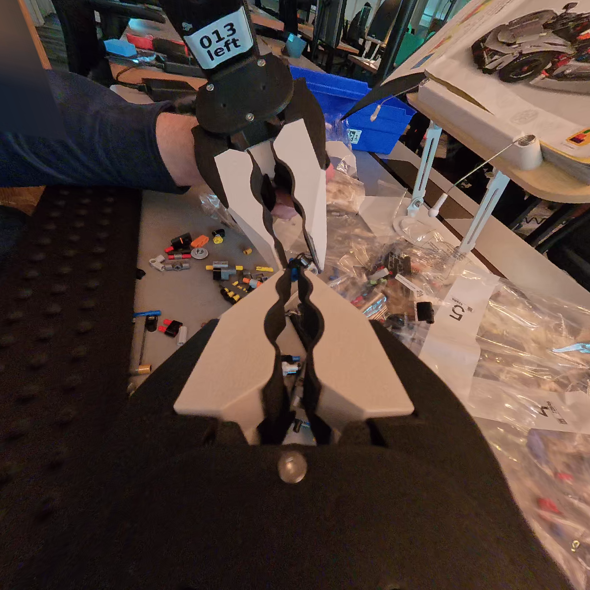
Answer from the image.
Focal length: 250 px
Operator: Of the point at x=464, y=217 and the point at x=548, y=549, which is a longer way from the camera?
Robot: The point at x=464, y=217.
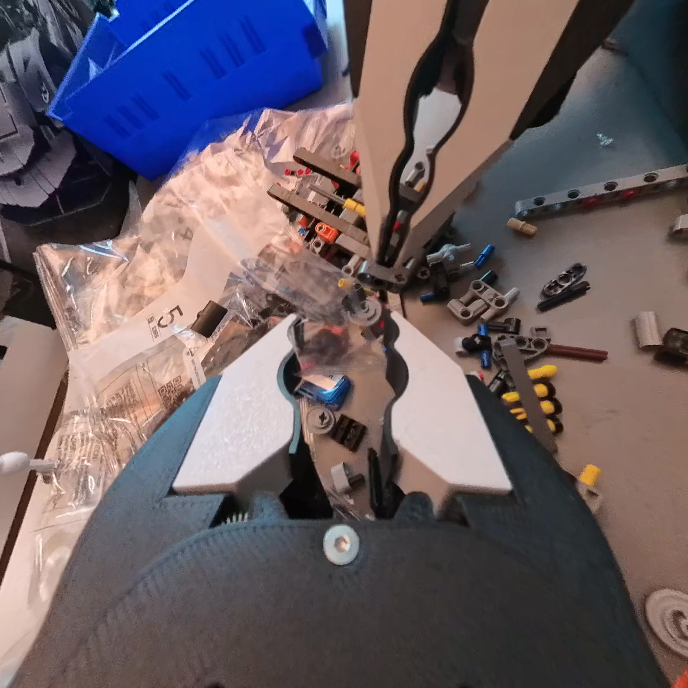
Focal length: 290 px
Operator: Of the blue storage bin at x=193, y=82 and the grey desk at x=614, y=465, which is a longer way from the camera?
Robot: The blue storage bin.
